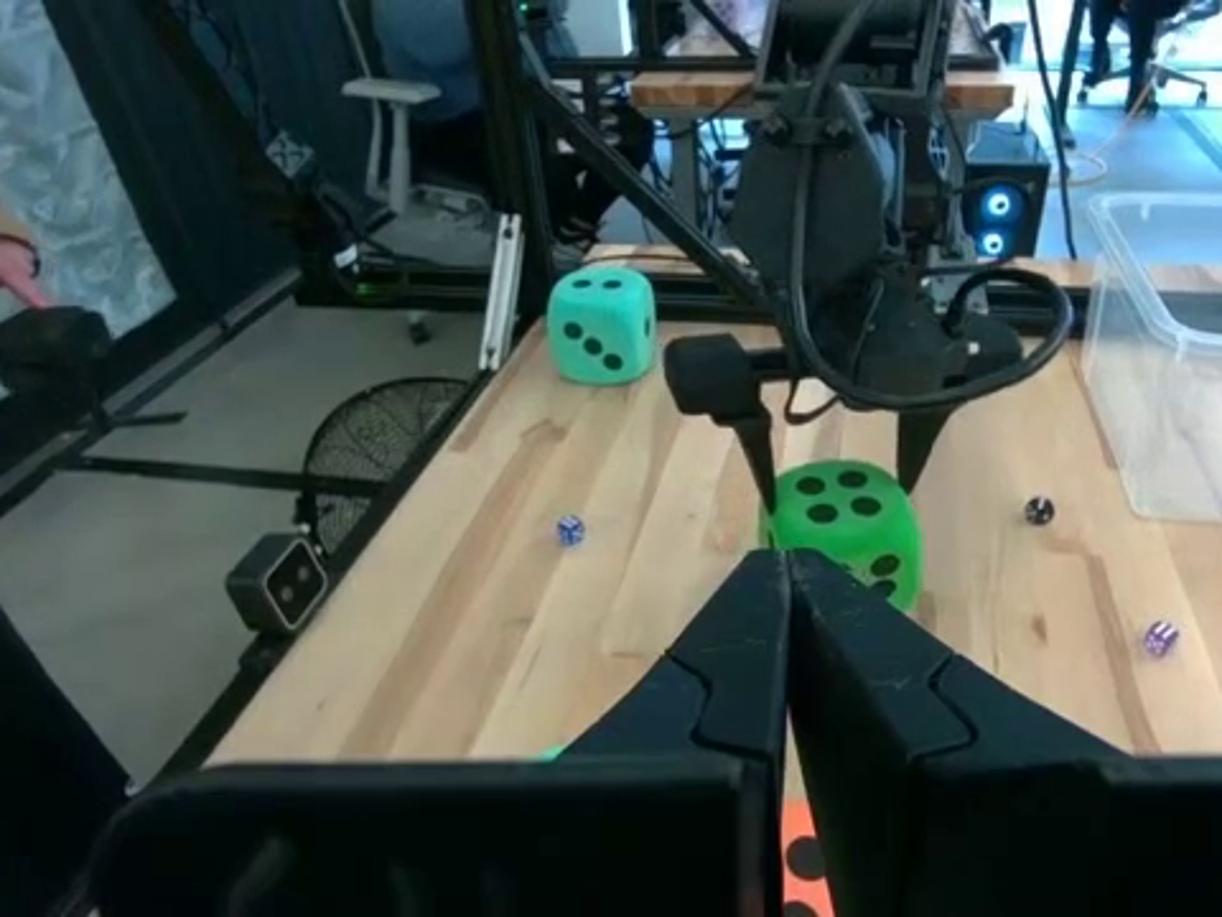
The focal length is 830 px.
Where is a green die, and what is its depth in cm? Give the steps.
Location: (843, 513)
Edge pixels: (777, 486), (921, 552)
Apparent size = √((921 - 777)² + (552 - 486)²) = 158 px
Actual size ≈ 8.7 cm
Depth = focal length · actual size / apparent size = 830 · 8.7 / 158 = 45.7 cm
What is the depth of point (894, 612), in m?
0.09
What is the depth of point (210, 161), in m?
2.58
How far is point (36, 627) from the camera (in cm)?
163.8
